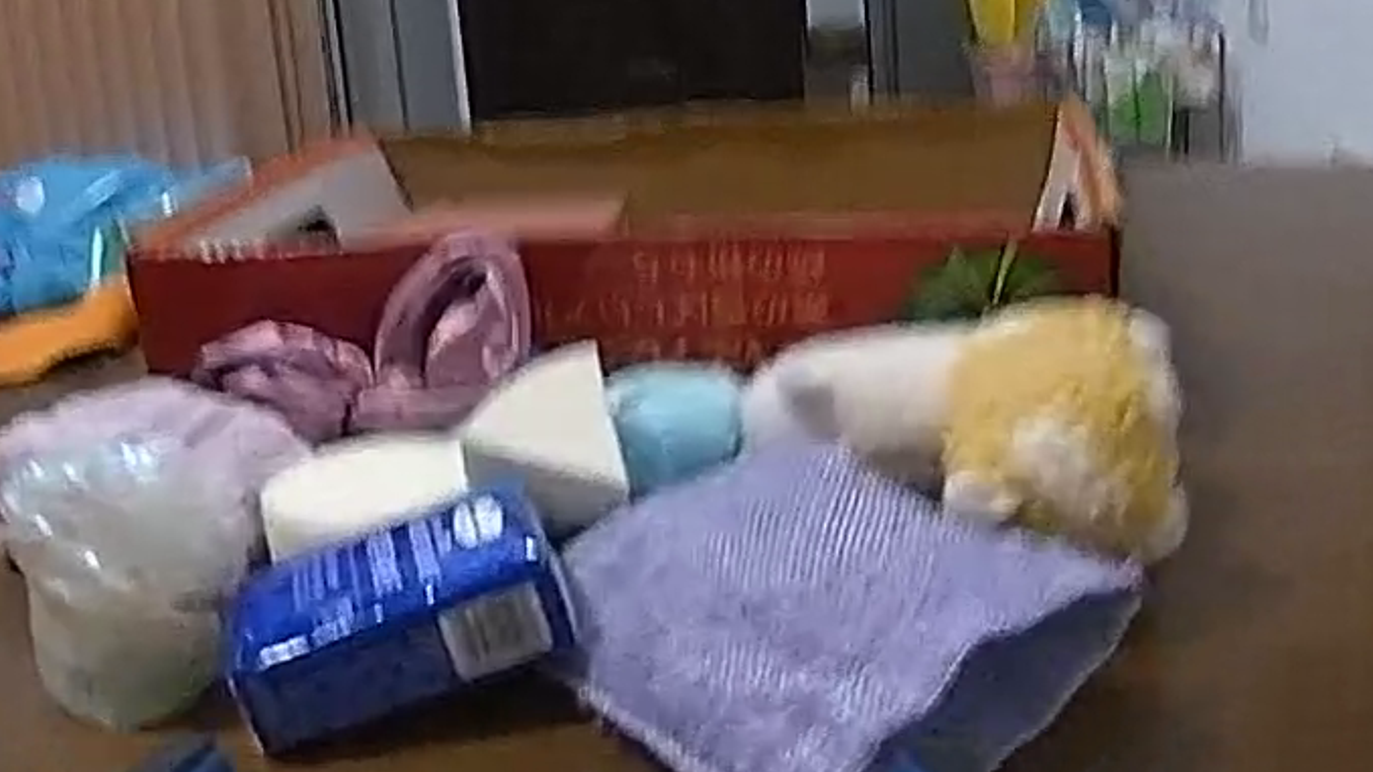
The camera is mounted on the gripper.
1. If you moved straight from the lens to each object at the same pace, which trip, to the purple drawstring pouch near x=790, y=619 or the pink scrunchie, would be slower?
The pink scrunchie
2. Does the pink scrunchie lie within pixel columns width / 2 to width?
No
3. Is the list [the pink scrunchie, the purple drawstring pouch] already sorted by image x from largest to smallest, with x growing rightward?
No
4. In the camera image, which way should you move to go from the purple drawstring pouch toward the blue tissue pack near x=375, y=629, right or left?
Left
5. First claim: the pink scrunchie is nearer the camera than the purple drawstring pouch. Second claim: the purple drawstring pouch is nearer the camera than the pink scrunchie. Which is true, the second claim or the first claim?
The second claim
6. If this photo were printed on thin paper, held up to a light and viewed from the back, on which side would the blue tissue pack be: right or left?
Right
